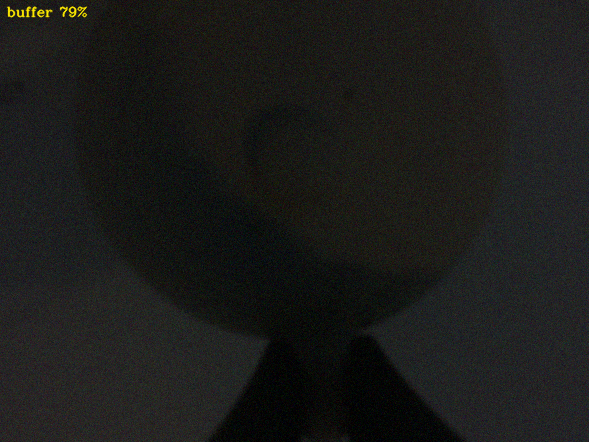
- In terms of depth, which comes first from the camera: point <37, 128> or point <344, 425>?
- point <344, 425>
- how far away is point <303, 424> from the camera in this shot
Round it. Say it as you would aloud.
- eleven centimetres
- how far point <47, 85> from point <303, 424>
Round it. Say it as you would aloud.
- eleven centimetres
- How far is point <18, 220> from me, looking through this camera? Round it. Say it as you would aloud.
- seventeen centimetres
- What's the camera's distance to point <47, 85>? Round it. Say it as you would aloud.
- fifteen centimetres
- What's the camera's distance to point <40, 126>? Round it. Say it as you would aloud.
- sixteen centimetres
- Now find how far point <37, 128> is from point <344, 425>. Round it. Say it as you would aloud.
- twelve centimetres
